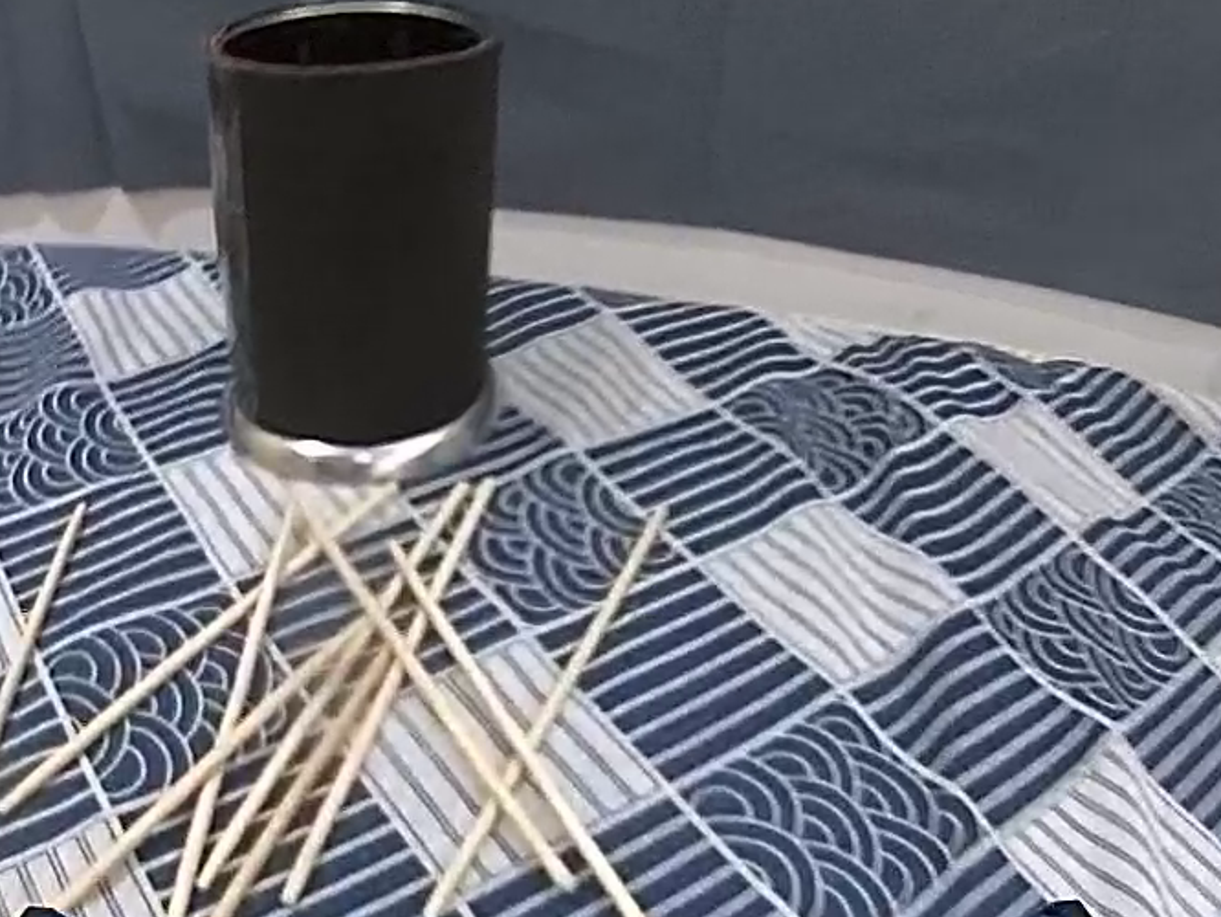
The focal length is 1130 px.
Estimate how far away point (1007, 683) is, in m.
0.376
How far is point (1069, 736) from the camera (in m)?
0.361
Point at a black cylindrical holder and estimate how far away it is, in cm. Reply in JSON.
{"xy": [352, 114], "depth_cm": 33.9}
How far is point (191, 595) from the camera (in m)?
0.388
